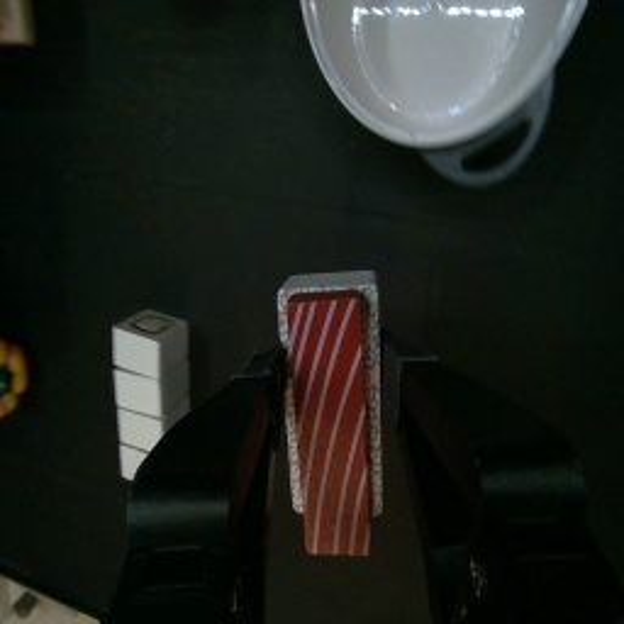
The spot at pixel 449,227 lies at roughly 8.3 inches from the camera.
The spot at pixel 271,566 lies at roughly 11.4 inches from the camera.
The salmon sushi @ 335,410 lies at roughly 5.1 inches from the camera.
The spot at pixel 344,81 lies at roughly 7.3 inches from the camera.
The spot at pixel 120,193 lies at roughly 10.9 inches from the camera.
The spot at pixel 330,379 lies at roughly 5.1 inches from the camera.
